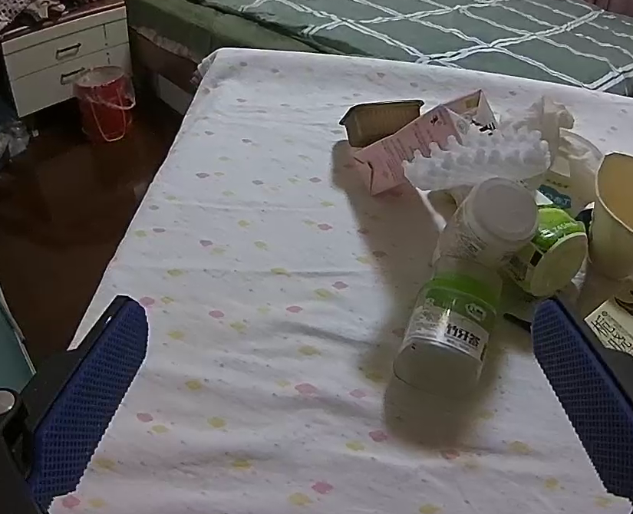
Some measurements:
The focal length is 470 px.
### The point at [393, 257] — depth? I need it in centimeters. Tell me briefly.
The distance between the lens and the point at [393, 257] is 35.5 cm.

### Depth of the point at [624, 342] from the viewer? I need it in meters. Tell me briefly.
The z-distance from the camera to the point at [624, 342] is 0.258 m.

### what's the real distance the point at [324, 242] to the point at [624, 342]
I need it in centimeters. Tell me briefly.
Measured in 3D, the distance from the point at [324, 242] to the point at [624, 342] is 23.2 cm.

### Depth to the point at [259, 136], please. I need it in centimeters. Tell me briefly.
The point at [259, 136] appears at a camera distance of 46.8 cm.

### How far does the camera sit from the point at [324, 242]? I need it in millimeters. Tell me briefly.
Measured from the camera, the point at [324, 242] is 364 mm away.

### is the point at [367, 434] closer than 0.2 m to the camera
No

